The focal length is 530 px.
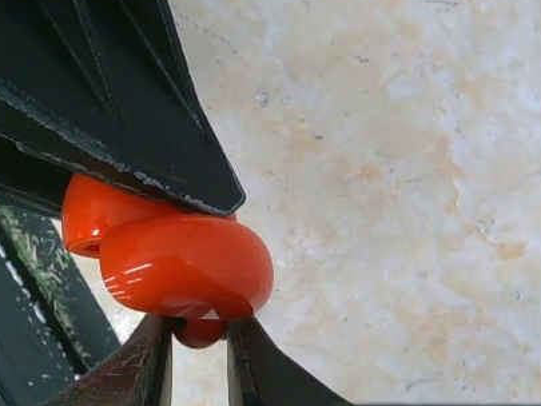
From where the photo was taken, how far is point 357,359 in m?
0.381

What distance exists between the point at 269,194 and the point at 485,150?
14.2 centimetres

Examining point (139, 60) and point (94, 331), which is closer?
point (139, 60)

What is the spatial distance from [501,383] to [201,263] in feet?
1.180

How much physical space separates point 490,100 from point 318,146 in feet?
0.363

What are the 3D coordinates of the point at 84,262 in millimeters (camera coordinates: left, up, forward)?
(130, -42, 355)

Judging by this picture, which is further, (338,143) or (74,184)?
(338,143)

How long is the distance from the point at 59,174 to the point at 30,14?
0.131 feet

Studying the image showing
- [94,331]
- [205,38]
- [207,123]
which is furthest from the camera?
[94,331]

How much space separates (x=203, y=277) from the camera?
0.107 metres

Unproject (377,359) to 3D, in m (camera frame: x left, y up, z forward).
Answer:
(-0.077, -0.114, 0.382)

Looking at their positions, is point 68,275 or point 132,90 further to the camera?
point 68,275

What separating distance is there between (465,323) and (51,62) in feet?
1.148

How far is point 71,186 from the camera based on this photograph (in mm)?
119

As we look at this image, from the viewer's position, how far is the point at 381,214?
0.359 meters

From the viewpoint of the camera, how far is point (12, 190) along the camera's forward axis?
0.119 m

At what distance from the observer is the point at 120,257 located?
0.346ft

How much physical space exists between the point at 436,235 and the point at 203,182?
0.893 ft

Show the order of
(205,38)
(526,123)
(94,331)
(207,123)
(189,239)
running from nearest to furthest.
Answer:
(189,239), (207,123), (205,38), (526,123), (94,331)

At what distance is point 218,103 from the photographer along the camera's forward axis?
0.338m

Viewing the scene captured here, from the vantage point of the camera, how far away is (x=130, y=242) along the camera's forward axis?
106mm

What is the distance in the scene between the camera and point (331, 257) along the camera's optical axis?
36.4 cm

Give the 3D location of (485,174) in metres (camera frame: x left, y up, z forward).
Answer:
(-0.139, 0.018, 0.357)
